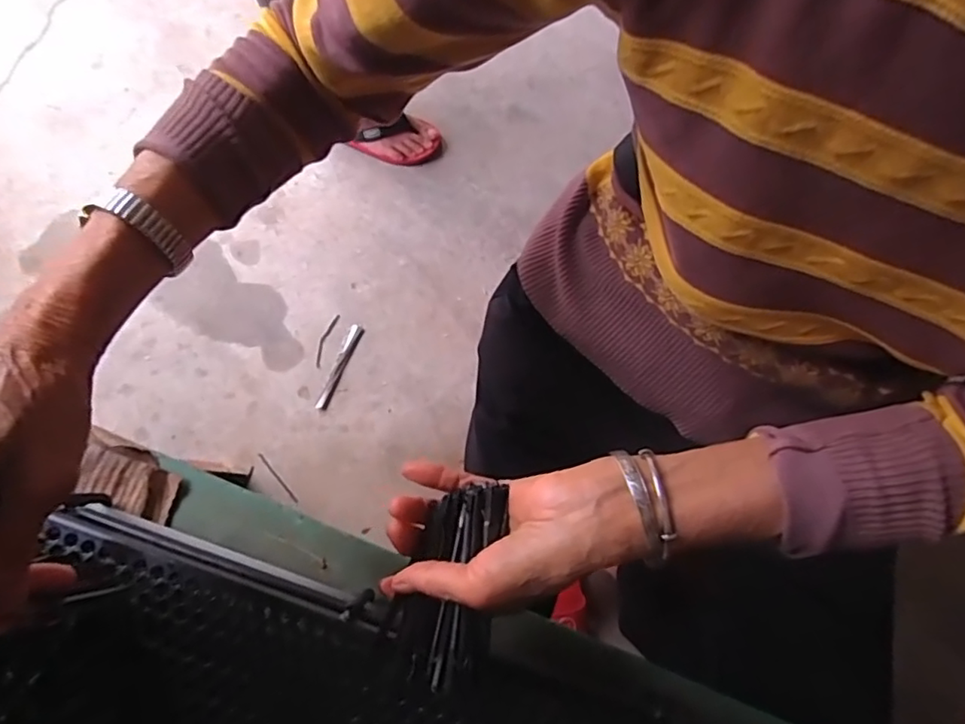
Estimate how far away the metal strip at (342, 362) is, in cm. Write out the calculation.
Edge pixels: (359, 324), (317, 410)
True span ≈ 18.0 cm
Span in pixels = √((359 - 317)² + (410 - 324)²) = 96 px
Focal length ≈ 580 px
Distance from the camera = focal length × true span / span in pixels = 580 × 18.0 / 96 = 108.8 cm
